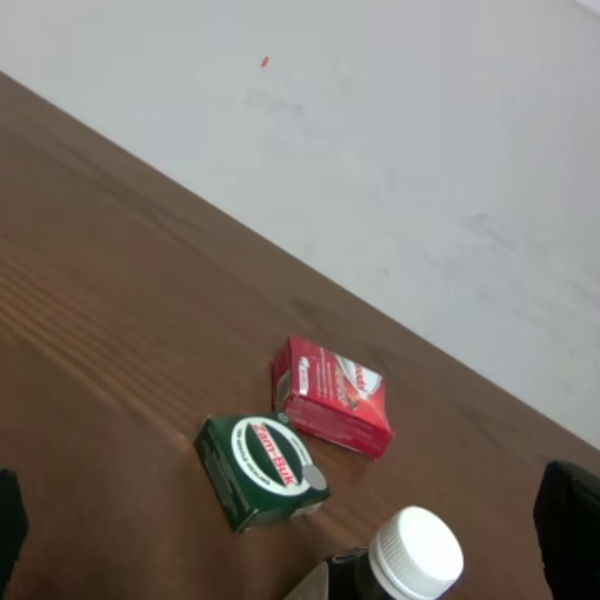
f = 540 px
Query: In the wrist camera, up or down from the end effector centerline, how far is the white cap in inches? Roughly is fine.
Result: down by 4 inches
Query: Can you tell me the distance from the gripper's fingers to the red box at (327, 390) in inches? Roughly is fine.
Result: 12 inches
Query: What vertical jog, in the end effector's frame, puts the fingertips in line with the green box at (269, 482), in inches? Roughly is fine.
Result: down by 6 inches
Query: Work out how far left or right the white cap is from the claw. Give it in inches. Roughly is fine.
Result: right by 2 inches
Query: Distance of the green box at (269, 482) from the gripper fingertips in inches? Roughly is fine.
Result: 9 inches
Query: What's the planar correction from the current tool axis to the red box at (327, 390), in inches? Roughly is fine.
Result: right by 2 inches, down by 6 inches
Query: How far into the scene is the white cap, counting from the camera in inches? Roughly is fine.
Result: 8 inches
